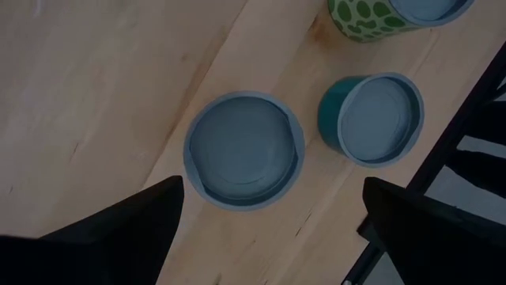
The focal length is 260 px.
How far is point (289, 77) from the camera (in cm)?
19.0
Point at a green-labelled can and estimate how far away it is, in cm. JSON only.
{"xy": [369, 20], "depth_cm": 15.5}
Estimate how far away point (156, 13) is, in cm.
16.4
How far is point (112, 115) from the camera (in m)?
0.173
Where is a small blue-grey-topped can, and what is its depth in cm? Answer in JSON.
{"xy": [371, 105], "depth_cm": 17.8}
